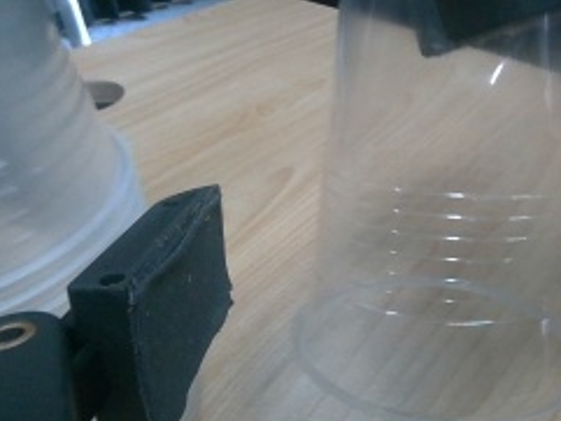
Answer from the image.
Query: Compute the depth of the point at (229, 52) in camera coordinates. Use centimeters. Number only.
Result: 41.3
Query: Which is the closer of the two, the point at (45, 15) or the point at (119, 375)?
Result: point at (119, 375)
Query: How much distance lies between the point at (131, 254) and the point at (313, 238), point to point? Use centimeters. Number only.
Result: 16.3
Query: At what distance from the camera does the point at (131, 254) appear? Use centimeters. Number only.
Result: 7.8
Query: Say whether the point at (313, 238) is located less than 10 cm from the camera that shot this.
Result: no
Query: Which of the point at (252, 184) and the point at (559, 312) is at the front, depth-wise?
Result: point at (559, 312)
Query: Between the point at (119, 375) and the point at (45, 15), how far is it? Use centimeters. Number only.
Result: 7.4
